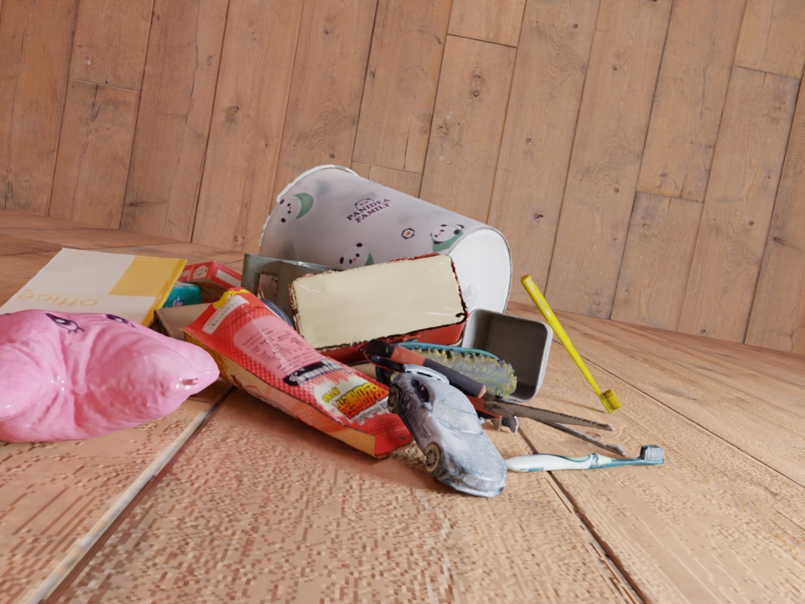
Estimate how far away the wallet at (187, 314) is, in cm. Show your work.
Edges: (155, 325), (282, 310)
Real size parallel to the image plane ≈ 12.1 cm
Size in the image = √((282 − 155)² + (325 − 310)²) = 128 px
Focal length ≈ 770 px
Distance = focal length × real size ÷ size in the image = 770 × 12.1 ÷ 128 = 72.8 cm
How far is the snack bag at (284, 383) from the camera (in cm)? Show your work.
Edges: (205, 309), (403, 446)
Real size parallel to the image plane ≈ 18.9 cm
Size in the image = √((403 − 205)² + (446 − 309)²) = 241 px
Distance = focal length × real size ÷ size in the image = 770 × 18.9 ÷ 241 = 60.4 cm
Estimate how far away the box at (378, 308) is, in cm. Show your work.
Edges: (294, 326), (463, 298)
Real size parallel to the image plane ≈ 17.0 cm
Size in the image = √((463 − 294)² + (326 − 298)²) = 171 px
Distance = focal length × real size ÷ size in the image = 770 × 17.0 ÷ 171 = 76.5 cm
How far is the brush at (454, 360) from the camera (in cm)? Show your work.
Edges: (400, 343), (509, 395)
Real size parallel to the image plane ≈ 11.8 cm
Size in the image = √((509 − 400)² + (395 − 343)²) = 121 px
Distance = focal length × real size ÷ size in the image = 770 × 11.8 ÷ 121 = 75.1 cm
